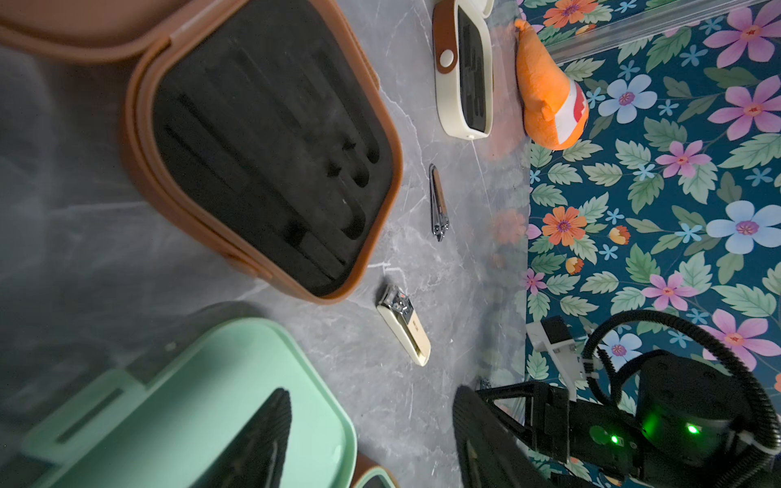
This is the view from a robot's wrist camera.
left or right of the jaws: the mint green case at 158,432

left

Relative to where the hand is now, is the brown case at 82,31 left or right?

left

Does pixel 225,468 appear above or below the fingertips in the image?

below

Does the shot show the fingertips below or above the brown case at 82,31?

below

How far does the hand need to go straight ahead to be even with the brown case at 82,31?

15mm

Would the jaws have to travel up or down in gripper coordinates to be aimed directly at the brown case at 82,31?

up

